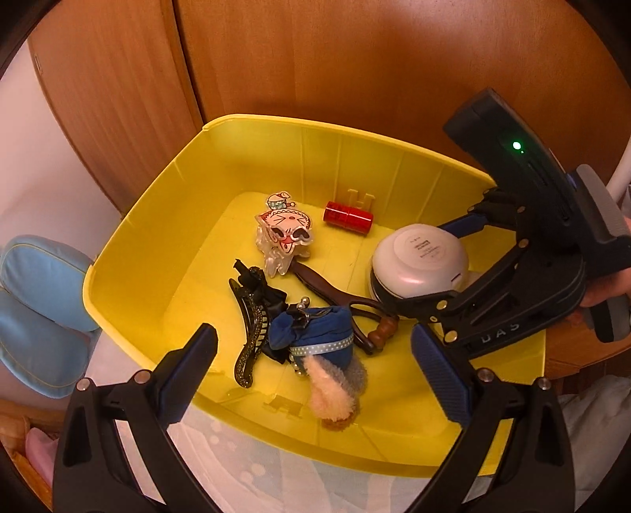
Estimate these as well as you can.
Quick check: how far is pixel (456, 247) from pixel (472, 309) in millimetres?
78 mm.
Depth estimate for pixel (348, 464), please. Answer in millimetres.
78 mm.
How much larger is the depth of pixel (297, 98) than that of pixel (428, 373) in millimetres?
157 mm.
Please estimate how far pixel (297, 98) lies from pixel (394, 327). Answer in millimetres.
271 mm.
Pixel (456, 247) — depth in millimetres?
170 mm.
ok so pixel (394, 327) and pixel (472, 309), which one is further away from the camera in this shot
Pixel (394, 327).
